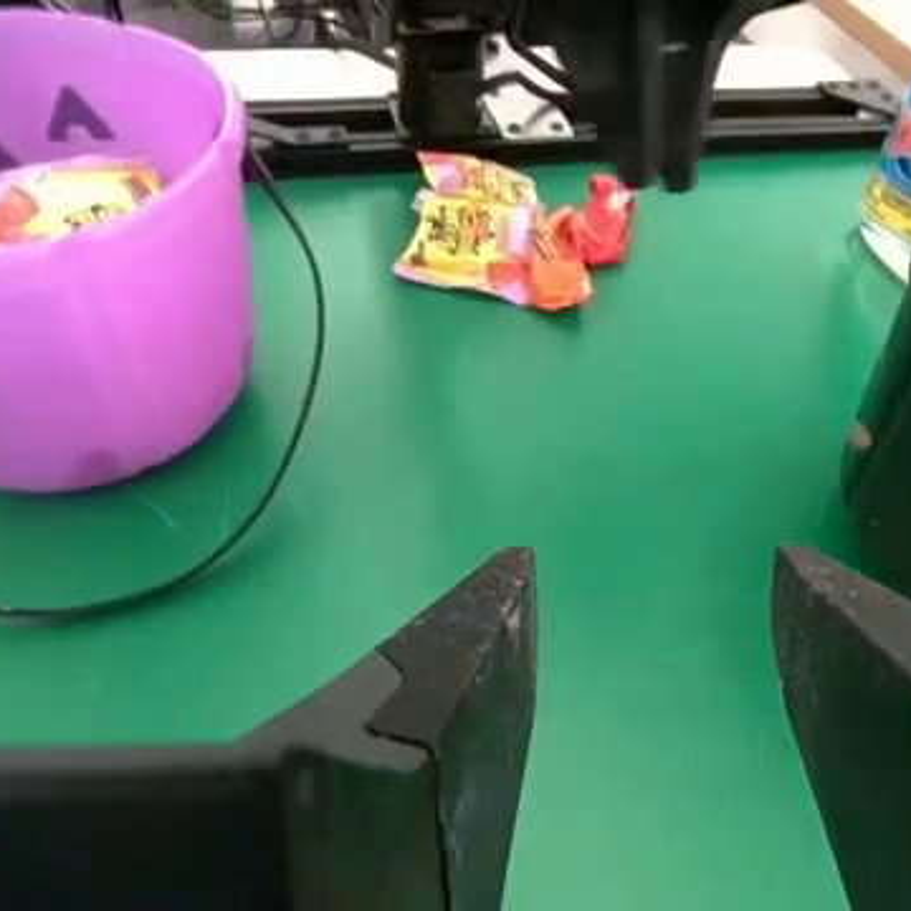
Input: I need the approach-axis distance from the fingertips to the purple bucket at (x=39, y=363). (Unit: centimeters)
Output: 16.5 centimeters.
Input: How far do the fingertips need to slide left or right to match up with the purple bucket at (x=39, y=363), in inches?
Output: Left 7.3 inches.
